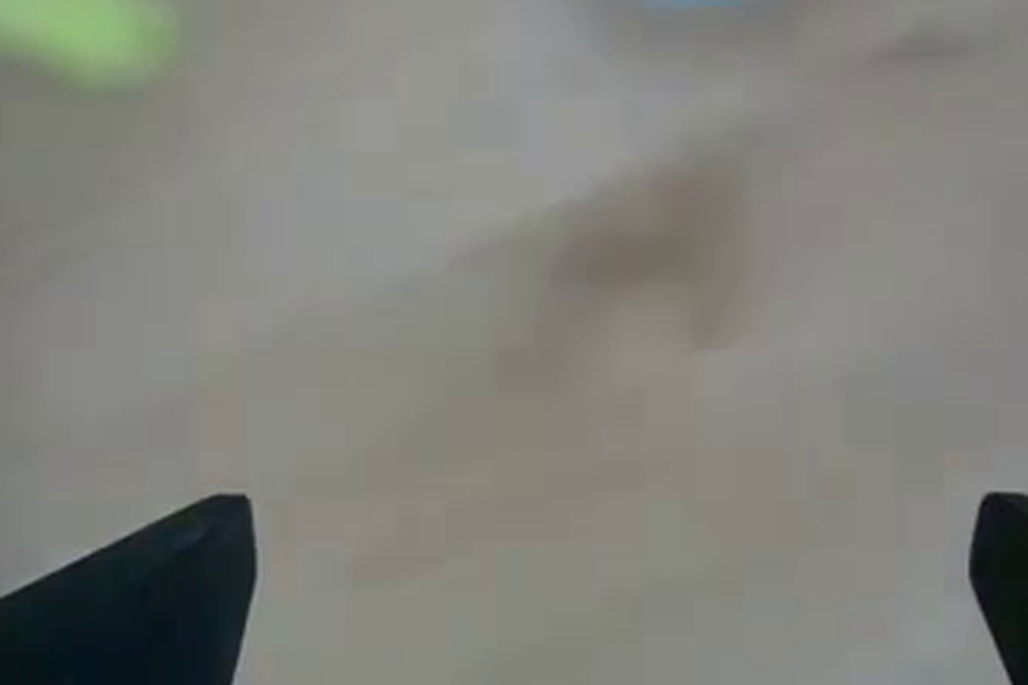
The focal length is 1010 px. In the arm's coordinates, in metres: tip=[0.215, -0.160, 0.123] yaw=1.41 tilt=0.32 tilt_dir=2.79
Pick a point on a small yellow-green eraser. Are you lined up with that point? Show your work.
Small yellow-green eraser: at (20, 1)
Where the gripper would land: (512, 433)
Offset right in the picture ≈ -0.117 m
Offset up in the picture ≈ 0.104 m
Picture right, in the arm's axes = (cos(yaw), sin(yaw)) = (cos(1.41), sin(1.41)) = (0.160, 0.987)
Picture up, in the arm's axes = (-sin(yaw), cos(yaw)) = (-0.987, 0.160)
Move = offset right × picture right + offset up × picture up = -0.117 × (0.160, 0.987) + 0.104 × (-0.987, 0.160) = (-0.121, -0.099) m
Goal = tip + move = (0.215, -0.160) + (-0.121, -0.099) = (0.094, -0.259) m
Distance to move = √((-0.121)² + (-0.099)²) = 0.156 m
Lined up (within 0.02 m)? 0.156 ≥ 0.02, so no
